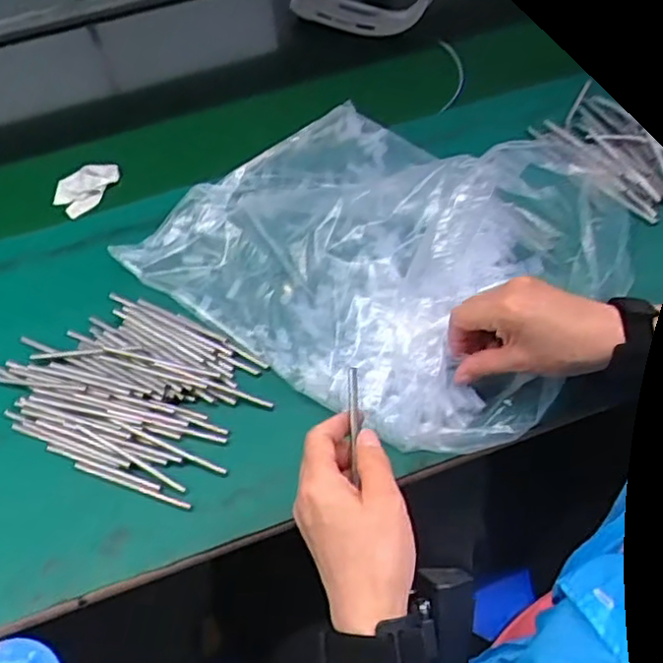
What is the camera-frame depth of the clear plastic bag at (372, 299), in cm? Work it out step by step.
Edge pixels: (193, 186), (535, 425)
Physical span across the view: about 37.0 cm
Span in pixels = sqrt((535 - 193)^2 + (425 - 186)^2) = 417 px
Focal length: about 670 px
Distance = focal length * physical span / span in pixels = 670 * 37.0 / 417 = 59.4 cm
